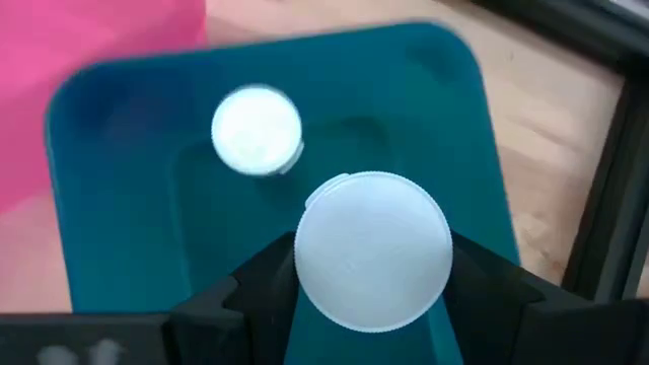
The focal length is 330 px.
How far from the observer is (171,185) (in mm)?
148

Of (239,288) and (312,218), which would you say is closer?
(239,288)

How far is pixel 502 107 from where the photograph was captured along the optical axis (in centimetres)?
17.7

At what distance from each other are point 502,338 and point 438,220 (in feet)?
0.120

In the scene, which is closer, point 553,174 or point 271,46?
point 271,46

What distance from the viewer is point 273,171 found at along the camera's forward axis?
0.104m

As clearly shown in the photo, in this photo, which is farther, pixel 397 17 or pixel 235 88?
pixel 397 17

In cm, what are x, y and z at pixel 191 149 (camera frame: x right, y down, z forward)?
(-6.1, -1.6, 15.0)

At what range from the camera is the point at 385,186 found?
9.6 cm

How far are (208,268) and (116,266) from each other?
4.4 centimetres

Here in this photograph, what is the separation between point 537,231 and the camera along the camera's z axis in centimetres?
17.5

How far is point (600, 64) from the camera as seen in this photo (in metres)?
0.183

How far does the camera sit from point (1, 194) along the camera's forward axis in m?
0.144

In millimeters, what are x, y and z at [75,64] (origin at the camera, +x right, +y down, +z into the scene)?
(-119, -57, 155)

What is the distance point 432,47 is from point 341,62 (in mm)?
31

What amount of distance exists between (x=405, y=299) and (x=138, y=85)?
10.5 centimetres

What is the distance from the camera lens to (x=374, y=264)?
9.4cm

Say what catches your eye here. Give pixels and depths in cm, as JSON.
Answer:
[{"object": "white cap", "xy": [303, 274], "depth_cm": 9.4}]
